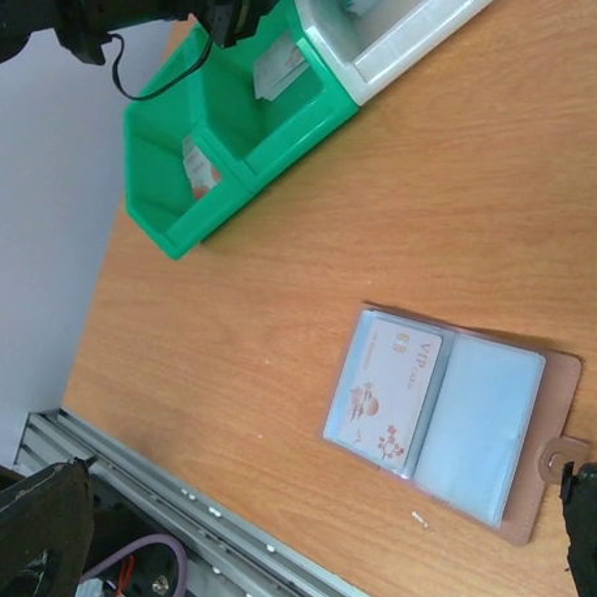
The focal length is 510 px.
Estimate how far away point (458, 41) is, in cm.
37.6
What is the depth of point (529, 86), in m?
0.33
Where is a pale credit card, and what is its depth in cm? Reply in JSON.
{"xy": [387, 390], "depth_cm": 33.2}
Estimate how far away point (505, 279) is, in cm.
31.0
